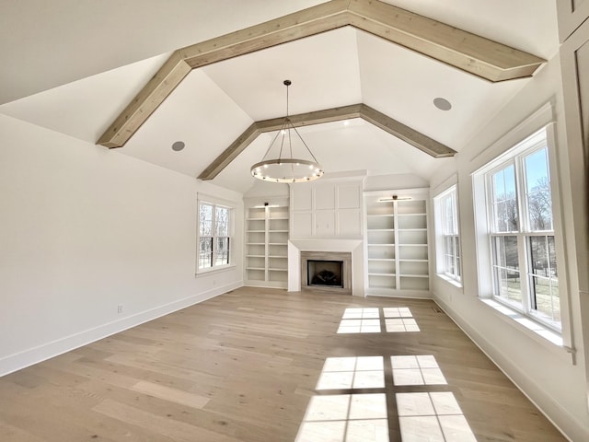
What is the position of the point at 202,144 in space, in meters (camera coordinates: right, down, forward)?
(-1.76, -1.46, 4.91)

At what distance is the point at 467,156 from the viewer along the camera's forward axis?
3.70 meters

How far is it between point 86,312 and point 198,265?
242 cm

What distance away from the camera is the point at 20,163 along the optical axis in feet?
9.59

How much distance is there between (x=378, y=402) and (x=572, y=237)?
194 centimetres

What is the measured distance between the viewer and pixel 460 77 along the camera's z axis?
8.82 feet

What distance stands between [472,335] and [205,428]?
3.50 metres

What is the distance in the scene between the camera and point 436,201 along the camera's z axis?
18.4 feet

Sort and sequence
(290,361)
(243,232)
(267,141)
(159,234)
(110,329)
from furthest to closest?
(243,232)
(267,141)
(159,234)
(110,329)
(290,361)

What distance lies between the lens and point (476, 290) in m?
3.45

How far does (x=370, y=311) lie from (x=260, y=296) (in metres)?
2.58

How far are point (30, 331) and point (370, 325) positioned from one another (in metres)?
4.47

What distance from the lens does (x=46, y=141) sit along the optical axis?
3.16 meters

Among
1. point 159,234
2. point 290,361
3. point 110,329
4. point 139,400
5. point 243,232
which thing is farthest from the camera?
point 243,232

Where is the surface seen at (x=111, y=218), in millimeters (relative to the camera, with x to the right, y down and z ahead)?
(-2770, -35, 3906)

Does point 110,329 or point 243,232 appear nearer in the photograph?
point 110,329

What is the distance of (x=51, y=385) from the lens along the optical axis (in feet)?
8.25

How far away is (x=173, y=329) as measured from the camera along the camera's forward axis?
13.3ft

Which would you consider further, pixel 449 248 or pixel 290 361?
pixel 449 248

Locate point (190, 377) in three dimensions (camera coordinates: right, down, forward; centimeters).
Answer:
(-108, 161, 265)

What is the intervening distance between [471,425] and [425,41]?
320 cm

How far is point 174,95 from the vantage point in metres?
3.73
